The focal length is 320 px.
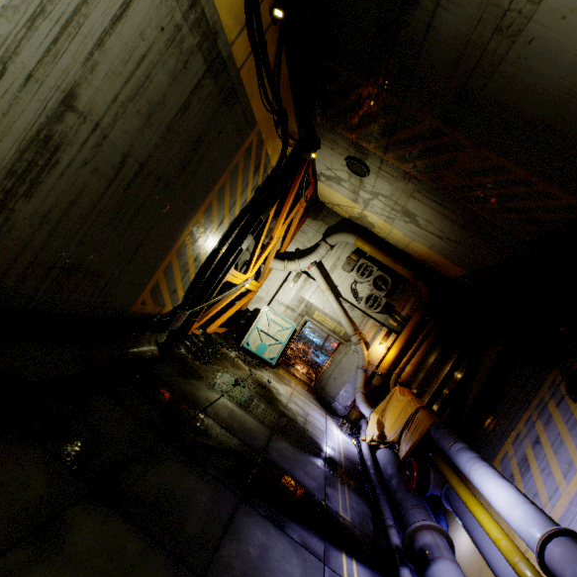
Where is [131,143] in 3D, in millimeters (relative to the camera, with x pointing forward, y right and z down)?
(4063, -1957, -1816)

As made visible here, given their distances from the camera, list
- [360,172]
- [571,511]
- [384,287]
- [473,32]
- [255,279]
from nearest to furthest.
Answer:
[473,32] < [571,511] < [360,172] < [384,287] < [255,279]

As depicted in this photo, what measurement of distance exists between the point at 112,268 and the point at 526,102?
6.66 meters

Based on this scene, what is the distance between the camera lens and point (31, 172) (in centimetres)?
327

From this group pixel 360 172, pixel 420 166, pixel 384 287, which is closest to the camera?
pixel 420 166

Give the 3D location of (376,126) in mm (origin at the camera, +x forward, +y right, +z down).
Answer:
(7082, 1978, -3623)

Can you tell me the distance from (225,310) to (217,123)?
9400mm

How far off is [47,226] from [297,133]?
6181 mm

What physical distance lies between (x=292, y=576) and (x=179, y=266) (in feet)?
18.3

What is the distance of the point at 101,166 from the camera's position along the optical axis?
390cm

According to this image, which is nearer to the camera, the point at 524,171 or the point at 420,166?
the point at 524,171

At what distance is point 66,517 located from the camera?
10.0 ft

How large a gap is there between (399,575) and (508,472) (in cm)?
330

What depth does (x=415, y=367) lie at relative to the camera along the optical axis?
1219 centimetres

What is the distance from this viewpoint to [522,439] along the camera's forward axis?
6.62m

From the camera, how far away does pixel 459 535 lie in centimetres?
657

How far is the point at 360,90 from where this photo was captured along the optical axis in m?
6.41

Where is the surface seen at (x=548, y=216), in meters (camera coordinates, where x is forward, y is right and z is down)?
(6.20, 5.23, -1.45)

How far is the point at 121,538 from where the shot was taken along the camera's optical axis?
317 cm

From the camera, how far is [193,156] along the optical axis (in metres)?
5.22

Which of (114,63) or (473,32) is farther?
(473,32)

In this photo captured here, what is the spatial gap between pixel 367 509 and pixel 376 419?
4090 millimetres

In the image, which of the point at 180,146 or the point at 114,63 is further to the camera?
the point at 180,146
